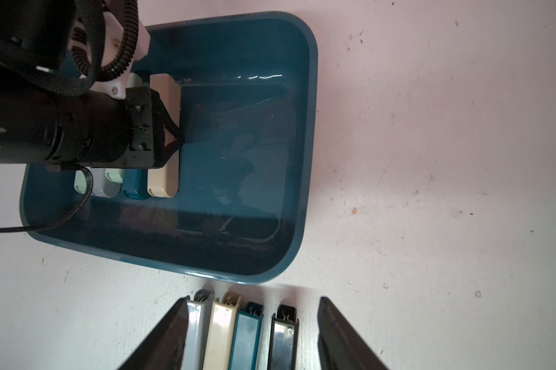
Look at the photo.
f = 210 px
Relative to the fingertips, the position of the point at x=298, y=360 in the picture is lower.
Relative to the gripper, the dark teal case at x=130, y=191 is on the left.
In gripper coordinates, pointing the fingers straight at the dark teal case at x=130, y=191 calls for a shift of 165 mm left and 38 mm down.
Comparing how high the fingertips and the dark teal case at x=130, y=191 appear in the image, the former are lower.
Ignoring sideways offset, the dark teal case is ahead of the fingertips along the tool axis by 181 mm.
